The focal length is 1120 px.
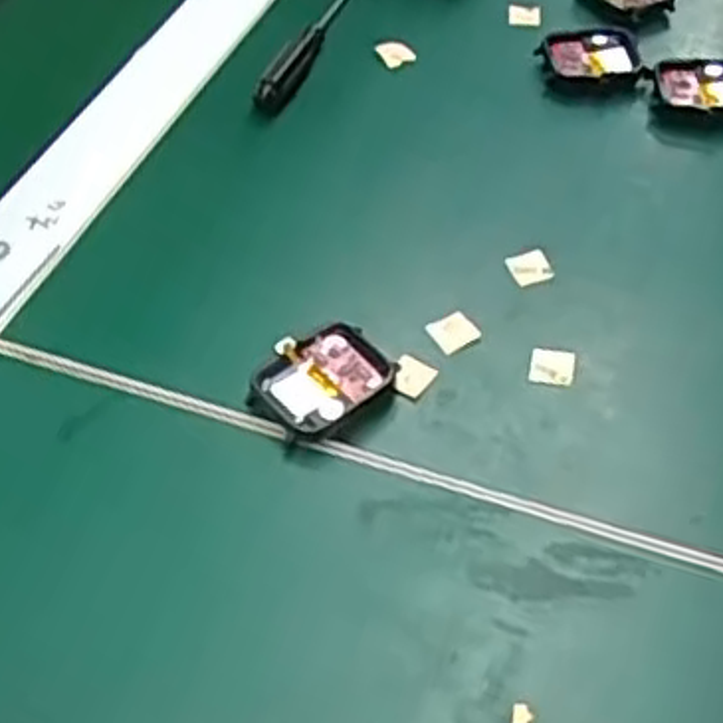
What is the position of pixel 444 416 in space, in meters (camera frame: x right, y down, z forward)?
(0.029, 0.019, 0.388)

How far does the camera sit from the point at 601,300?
0.422m

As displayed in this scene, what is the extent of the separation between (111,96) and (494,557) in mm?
483

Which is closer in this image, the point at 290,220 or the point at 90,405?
the point at 90,405

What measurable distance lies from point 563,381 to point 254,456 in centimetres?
11.1

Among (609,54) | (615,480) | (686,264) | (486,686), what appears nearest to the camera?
(486,686)

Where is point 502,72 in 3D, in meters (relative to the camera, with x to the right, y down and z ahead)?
(0.066, -0.136, 0.516)

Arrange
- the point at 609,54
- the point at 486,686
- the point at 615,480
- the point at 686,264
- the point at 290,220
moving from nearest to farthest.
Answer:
the point at 486,686, the point at 615,480, the point at 686,264, the point at 609,54, the point at 290,220

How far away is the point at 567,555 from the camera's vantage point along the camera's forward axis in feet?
1.151

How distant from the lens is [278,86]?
1.595 ft

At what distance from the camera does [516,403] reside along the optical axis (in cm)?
39.1

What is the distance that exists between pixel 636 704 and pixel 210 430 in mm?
162

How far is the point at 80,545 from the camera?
1.203 ft

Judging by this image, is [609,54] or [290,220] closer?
[609,54]

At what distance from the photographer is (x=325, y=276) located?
0.621m

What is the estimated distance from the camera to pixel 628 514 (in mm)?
360

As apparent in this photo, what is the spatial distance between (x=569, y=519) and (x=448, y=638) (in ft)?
0.181

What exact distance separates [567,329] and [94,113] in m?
0.427

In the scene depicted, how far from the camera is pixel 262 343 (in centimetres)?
65.2

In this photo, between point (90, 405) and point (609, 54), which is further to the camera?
point (609, 54)

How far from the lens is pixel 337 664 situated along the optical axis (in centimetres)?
33.4

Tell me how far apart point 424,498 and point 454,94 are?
23.0cm

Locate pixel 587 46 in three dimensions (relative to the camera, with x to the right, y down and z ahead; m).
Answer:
(0.105, -0.147, 0.508)
